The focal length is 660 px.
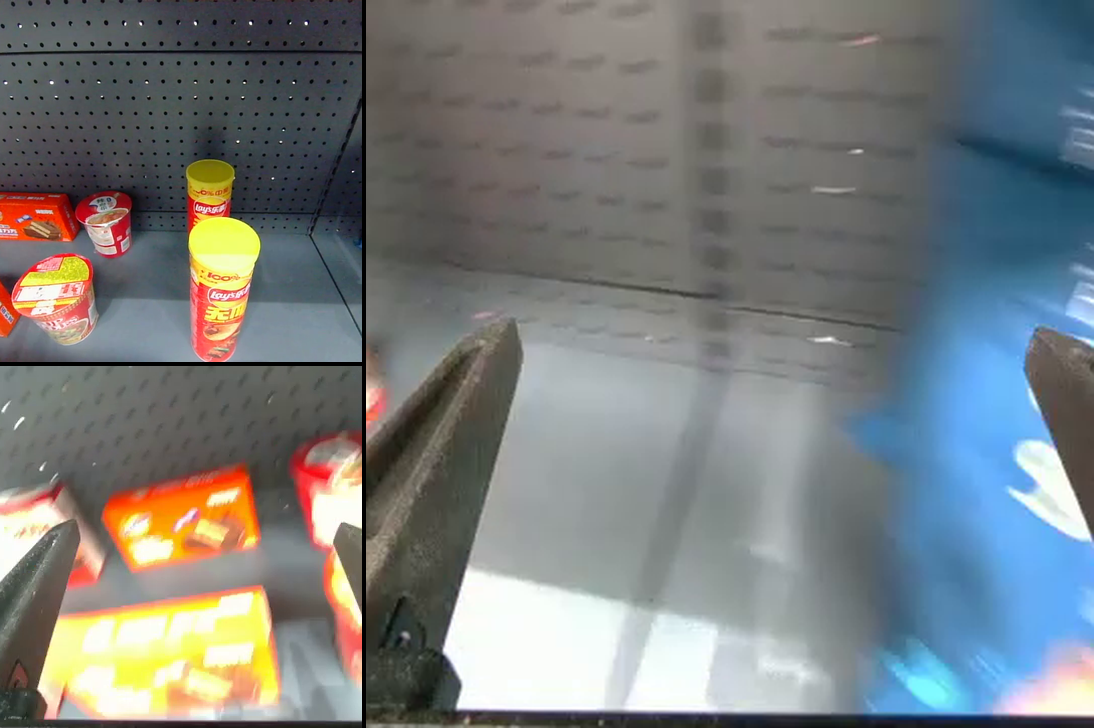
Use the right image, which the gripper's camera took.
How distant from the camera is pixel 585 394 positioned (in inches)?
16.49

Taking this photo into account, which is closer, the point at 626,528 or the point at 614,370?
the point at 626,528

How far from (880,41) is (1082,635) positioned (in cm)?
24.2

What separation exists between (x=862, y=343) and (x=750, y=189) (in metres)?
0.115

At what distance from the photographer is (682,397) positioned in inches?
16.39

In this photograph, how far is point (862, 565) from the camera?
0.345 metres

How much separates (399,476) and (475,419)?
0.050ft

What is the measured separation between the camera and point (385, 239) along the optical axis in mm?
424

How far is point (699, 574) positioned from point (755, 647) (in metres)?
0.046

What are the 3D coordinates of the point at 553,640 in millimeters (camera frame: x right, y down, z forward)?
(-85, 133, 318)

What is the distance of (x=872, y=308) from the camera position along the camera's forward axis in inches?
14.96

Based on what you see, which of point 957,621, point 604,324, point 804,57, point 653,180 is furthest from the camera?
point 604,324

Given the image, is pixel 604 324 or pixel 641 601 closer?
pixel 641 601

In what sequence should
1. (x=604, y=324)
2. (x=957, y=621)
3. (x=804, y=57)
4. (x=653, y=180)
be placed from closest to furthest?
(x=957, y=621)
(x=804, y=57)
(x=653, y=180)
(x=604, y=324)

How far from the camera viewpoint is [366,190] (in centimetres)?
40.0

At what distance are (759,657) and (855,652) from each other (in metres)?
0.047

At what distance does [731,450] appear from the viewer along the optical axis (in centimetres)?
39.1

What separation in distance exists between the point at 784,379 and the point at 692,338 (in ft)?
0.208

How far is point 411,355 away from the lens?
45.1 centimetres

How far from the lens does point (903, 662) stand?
0.235 metres

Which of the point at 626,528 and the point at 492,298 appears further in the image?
the point at 492,298

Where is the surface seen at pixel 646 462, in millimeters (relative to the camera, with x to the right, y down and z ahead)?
(-49, 57, 384)

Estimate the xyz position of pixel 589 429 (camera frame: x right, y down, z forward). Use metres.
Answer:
(-0.085, 0.040, 0.400)
